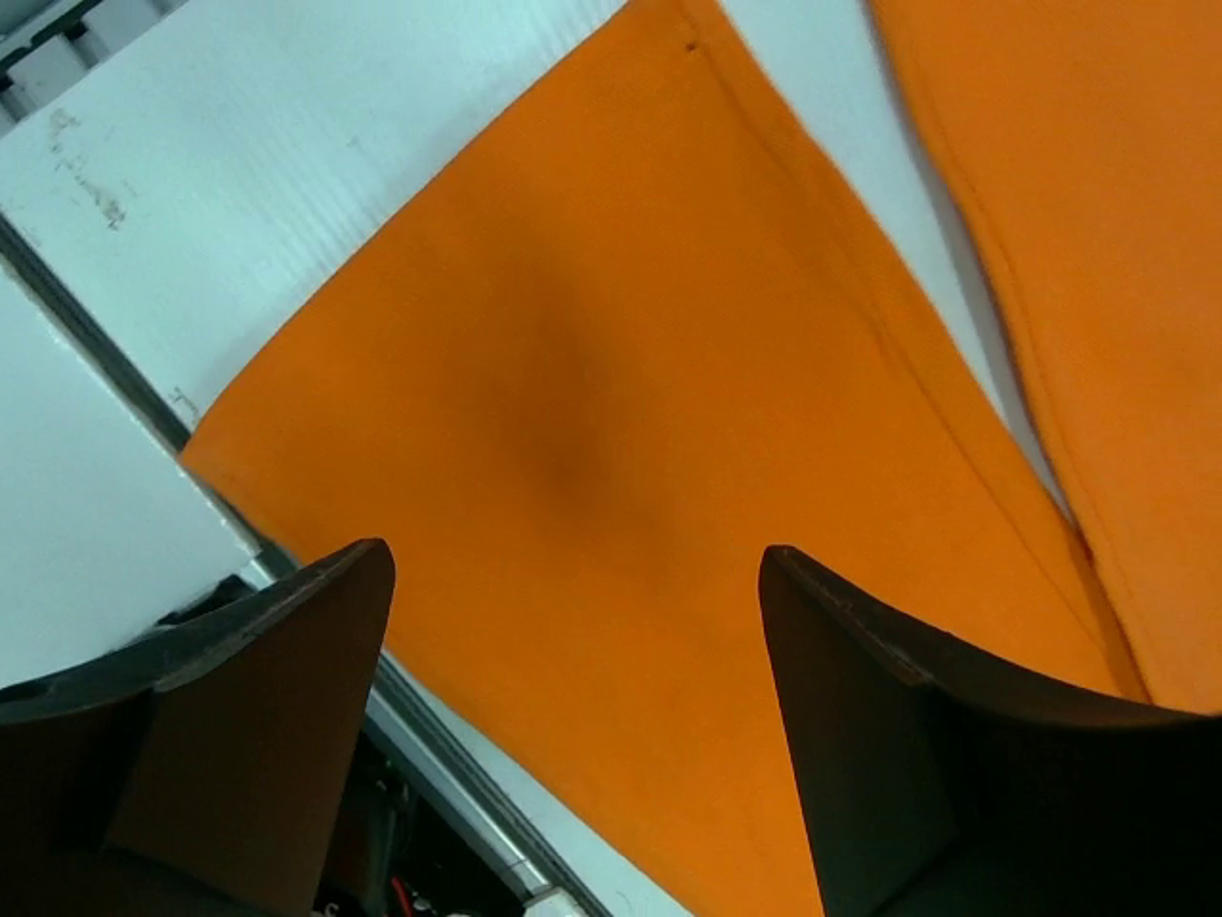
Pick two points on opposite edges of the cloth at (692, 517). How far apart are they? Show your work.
Actual size ≈ 23.1 cm
Edge pixels: (466, 716), (931, 309)
Apparent size = sqrt((931 - 466)^2 + (716 - 309)^2) = 618 px
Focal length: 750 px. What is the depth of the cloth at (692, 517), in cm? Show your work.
Depth = focal length * actual size / apparent size = 750 * 23.1 / 618 = 28.0 cm
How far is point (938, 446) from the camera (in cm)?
27.2
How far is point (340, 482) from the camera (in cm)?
26.1
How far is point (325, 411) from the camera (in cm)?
25.3
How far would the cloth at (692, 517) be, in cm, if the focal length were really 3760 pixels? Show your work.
Depth = focal length * actual size / apparent size = 3760 * 23.1 / 618 = 140.5 cm
